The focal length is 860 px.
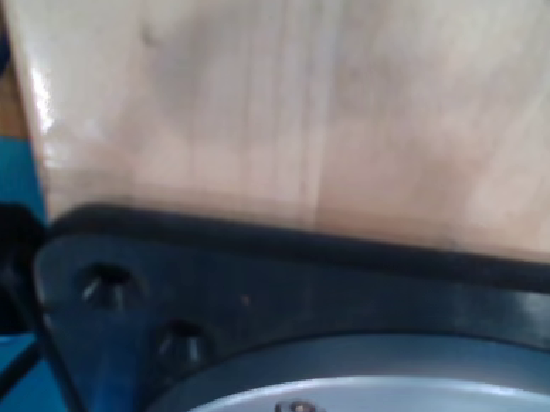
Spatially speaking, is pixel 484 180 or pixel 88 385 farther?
pixel 88 385

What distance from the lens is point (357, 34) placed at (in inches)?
4.48

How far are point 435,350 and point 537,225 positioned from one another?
24 mm

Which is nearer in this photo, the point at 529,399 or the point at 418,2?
the point at 418,2

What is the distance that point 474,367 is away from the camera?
129 mm

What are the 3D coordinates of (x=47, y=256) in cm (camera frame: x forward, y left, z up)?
(14.4, 3.8, -0.9)

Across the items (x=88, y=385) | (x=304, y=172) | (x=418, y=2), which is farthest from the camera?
(x=88, y=385)

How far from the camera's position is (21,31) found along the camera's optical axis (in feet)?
0.402

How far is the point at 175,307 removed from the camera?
5.77 inches

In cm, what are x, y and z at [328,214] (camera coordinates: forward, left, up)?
(13.5, -0.8, -0.1)

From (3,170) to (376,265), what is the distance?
1046 mm

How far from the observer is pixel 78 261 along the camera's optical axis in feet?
0.468

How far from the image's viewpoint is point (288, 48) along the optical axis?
11.7 cm

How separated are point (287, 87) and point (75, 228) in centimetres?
4.4

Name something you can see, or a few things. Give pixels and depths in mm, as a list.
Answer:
- wooden tabletop [355,65]: 117 mm
- black mounting plate [384,285]: 135 mm

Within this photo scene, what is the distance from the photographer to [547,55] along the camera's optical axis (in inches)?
4.41

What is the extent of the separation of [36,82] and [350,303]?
5.9cm

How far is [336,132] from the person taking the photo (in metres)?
0.125
